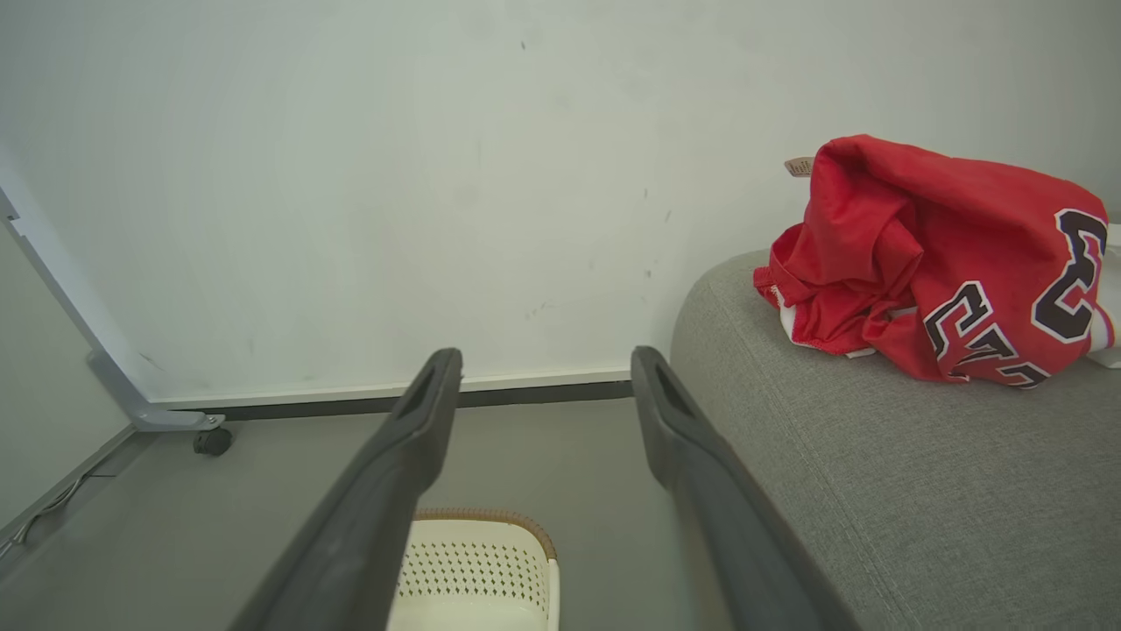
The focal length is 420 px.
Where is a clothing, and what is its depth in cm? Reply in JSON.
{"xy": [935, 265], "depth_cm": 25.9}
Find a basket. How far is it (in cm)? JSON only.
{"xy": [480, 570], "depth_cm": 52.3}
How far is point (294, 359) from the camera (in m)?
0.817
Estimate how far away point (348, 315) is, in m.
0.756
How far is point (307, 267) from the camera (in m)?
0.710
